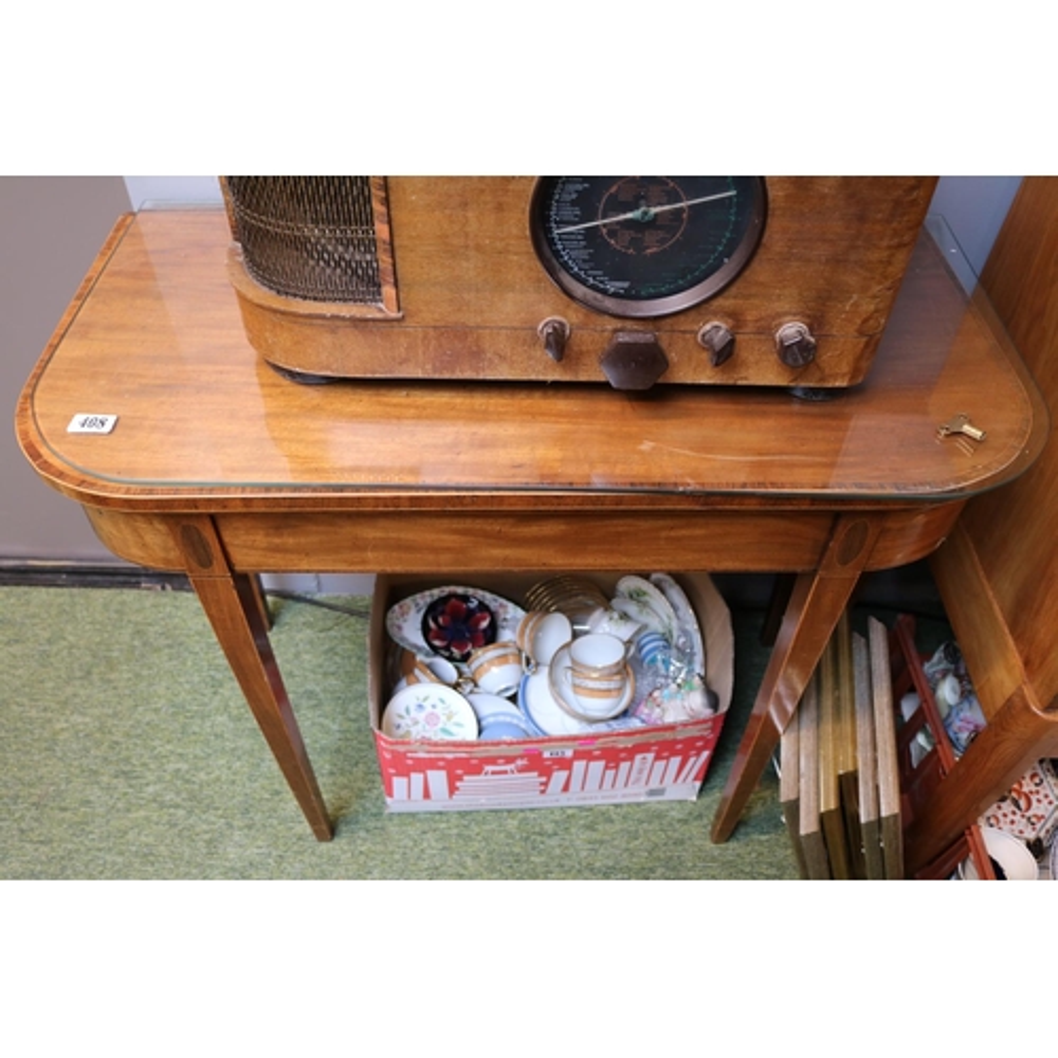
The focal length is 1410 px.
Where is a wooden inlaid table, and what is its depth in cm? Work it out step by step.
Pixel: (500, 464)
Opposite edges: (17, 430), (1016, 472)
Apparent span = √((1016 - 17)² + (472 - 430)²) = 1000 px
True span ≈ 90.4 cm
Depth = focal length · true span / apparent span = 1410 · 90.4 / 1000 = 127.5 cm
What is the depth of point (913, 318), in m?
1.365
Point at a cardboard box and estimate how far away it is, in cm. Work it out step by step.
Pixel: (546, 756)
Opposite edges: (377, 739), (724, 718)
Apparent span = √((724 - 377)² + (739 - 718)²) = 348 px
True span ≈ 41.1 cm
Depth = focal length · true span / apparent span = 1410 · 41.1 / 348 = 166.5 cm
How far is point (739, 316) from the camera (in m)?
1.239
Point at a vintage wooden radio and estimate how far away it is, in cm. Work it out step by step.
Pixel: (572, 278)
Opposite edges: (229, 271), (902, 271)
Apparent span = 902 - 229 = 673 px
True span ≈ 58.6 cm
Depth = focal length · true span / apparent span = 1410 · 58.6 / 673 = 122.8 cm
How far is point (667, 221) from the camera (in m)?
1.197
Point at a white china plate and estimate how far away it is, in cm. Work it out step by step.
Pixel: (417, 606)
Opposite edges: (386, 623), (521, 608)
Apparent span = √((521 - 386)² + (623 - 608)²) = 136 px
True span ≈ 17.0 cm
Depth = focal length · true span / apparent span = 1410 · 17.0 / 136 = 176.2 cm
